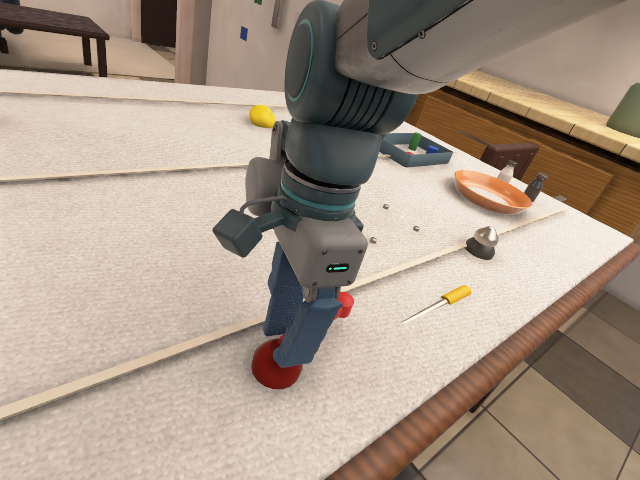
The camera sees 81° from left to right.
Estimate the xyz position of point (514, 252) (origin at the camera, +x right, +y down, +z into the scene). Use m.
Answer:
(0.391, 0.025, 0.747)

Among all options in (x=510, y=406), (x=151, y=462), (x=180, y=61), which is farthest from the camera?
(x=180, y=61)

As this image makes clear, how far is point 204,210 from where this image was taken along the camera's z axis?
59.4 cm

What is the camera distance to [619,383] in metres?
1.725

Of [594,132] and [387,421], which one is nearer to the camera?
[387,421]

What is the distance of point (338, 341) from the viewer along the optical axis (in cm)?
43.6

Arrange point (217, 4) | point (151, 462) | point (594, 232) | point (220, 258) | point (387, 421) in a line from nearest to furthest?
1. point (151, 462)
2. point (387, 421)
3. point (220, 258)
4. point (594, 232)
5. point (217, 4)

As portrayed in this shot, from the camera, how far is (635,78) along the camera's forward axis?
7.065 ft

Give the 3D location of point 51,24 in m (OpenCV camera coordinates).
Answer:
(-2.086, -1.674, 2.887)

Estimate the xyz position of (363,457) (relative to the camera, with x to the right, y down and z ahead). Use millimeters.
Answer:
(40, 201, 344)

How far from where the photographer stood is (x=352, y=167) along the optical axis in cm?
25.9

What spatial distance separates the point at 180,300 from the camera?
0.428 meters

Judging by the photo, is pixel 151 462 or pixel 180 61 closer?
pixel 151 462

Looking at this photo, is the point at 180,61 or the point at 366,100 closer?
the point at 366,100

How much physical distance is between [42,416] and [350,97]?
336 millimetres

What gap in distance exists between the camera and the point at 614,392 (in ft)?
5.468

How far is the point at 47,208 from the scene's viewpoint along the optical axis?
1.652ft

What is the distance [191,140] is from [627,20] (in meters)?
2.653

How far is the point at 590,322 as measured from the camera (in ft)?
6.863

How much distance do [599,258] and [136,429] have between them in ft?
3.089

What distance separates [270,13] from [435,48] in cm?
301.6

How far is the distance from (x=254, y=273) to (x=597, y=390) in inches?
73.20

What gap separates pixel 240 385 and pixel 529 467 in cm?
134.9
